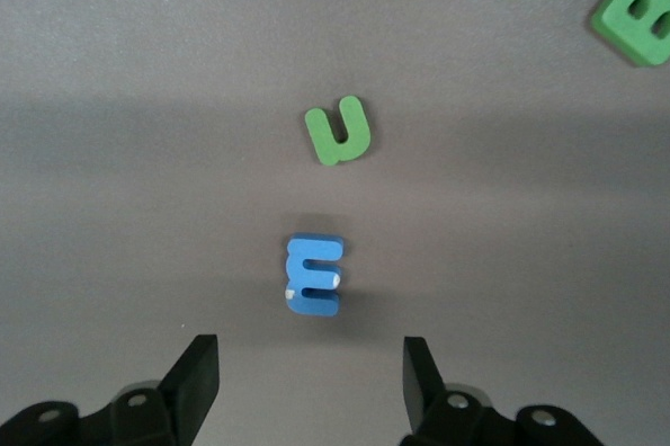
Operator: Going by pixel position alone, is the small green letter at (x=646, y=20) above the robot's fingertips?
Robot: yes
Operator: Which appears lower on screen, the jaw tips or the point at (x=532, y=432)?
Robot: the point at (x=532, y=432)
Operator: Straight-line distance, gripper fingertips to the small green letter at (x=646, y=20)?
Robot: 17.8 cm
